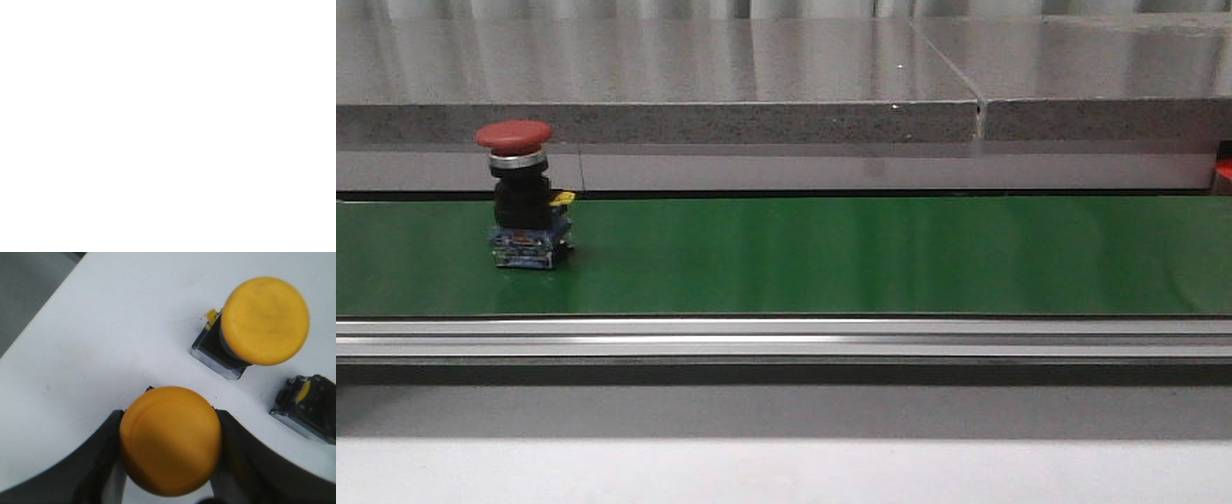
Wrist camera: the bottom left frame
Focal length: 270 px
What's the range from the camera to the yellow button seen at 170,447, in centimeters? ~10.0 cm
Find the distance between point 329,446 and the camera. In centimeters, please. ~19.2 cm
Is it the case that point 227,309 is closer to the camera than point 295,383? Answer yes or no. yes
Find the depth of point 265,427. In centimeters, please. ~18.8 cm
